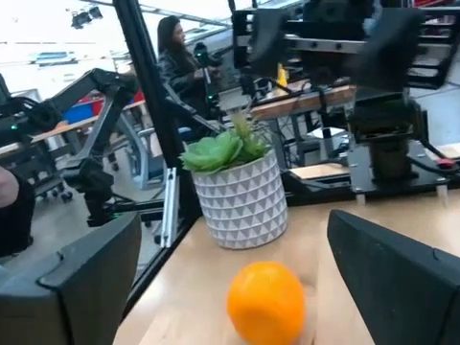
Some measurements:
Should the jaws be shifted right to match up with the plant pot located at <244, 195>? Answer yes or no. Yes.
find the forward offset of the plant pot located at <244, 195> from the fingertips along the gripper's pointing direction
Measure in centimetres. 29.1 centimeters.
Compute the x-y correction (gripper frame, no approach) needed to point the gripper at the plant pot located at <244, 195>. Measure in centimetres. 3.7 centimeters right / 12.7 centimeters down.
